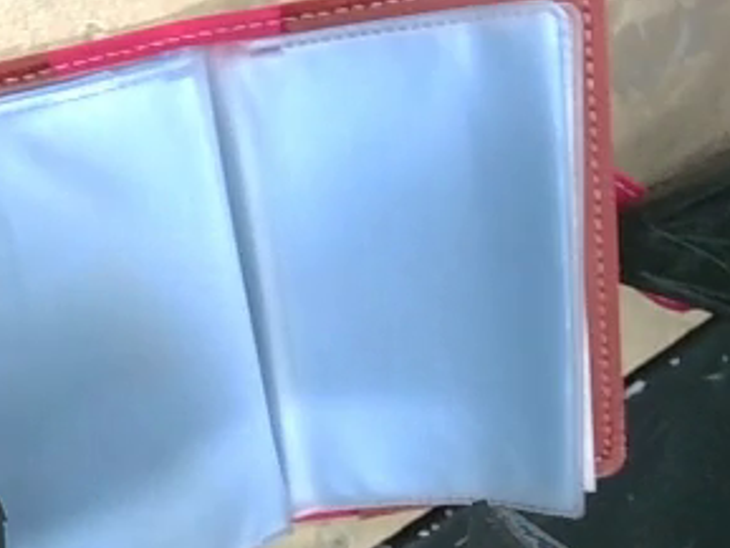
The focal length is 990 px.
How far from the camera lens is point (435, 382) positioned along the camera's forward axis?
0.188 metres

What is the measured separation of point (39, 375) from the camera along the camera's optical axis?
0.159m

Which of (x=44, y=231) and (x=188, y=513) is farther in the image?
(x=188, y=513)

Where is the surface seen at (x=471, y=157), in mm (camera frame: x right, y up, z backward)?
(18, 19, -172)

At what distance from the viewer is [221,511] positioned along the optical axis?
0.184 meters

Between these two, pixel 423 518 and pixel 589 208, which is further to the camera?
pixel 423 518

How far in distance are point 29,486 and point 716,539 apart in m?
0.218

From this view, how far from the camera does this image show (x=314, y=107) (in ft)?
0.567

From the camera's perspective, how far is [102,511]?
6.68 inches

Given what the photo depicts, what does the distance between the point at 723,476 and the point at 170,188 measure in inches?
8.03

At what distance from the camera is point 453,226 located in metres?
0.177

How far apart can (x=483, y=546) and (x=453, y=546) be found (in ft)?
0.353

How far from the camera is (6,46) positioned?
15.8 centimetres

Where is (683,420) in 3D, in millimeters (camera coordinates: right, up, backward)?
(89, -42, -281)

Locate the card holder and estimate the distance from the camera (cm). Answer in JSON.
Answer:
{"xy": [198, 289], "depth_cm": 17.2}

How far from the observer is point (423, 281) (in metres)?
0.182

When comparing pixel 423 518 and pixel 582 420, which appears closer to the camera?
pixel 582 420

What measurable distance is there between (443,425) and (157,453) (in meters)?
0.055
